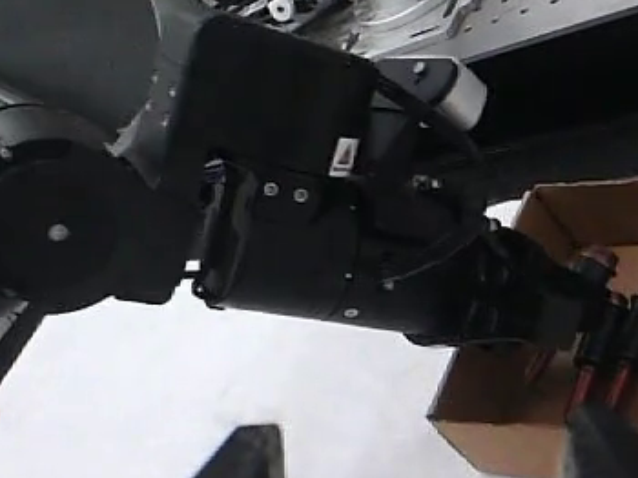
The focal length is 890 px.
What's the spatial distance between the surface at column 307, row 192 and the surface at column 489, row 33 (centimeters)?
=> 38.4
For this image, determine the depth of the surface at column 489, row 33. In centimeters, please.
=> 66.7
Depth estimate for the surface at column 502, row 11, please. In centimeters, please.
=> 67.8
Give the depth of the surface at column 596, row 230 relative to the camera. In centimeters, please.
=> 51.0
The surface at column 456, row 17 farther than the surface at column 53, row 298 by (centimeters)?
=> 37.8
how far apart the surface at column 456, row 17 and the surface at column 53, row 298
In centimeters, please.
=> 47.2
